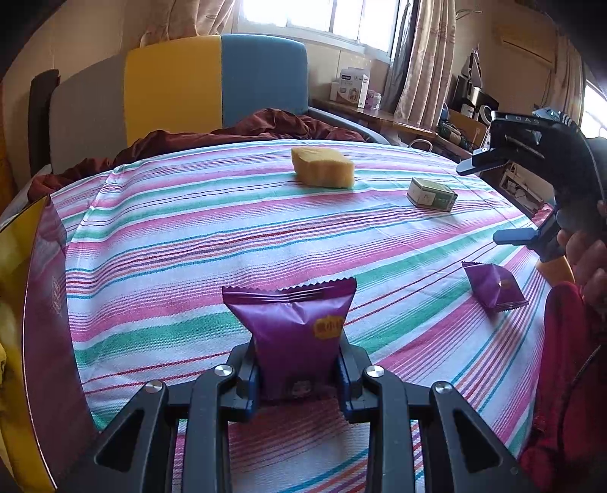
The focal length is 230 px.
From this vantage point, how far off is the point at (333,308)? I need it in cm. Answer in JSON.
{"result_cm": 8.7}
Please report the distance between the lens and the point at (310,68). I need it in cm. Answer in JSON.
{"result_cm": 95.7}
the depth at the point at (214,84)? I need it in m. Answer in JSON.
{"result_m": 0.621}
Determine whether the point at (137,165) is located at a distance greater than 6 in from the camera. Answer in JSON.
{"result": true}
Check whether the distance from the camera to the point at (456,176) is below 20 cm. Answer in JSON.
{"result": false}
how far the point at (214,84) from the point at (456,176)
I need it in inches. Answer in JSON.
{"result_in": 33.0}
